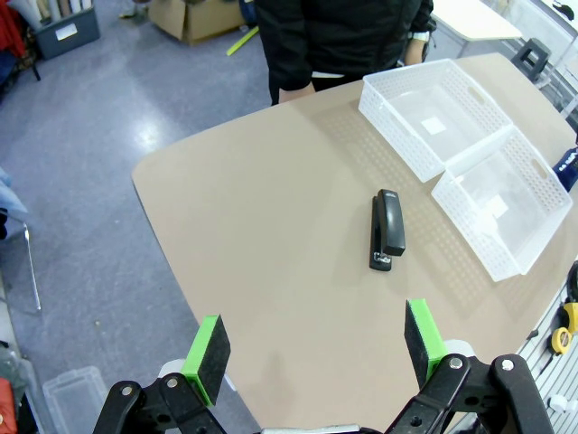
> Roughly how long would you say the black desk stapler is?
4.6 in
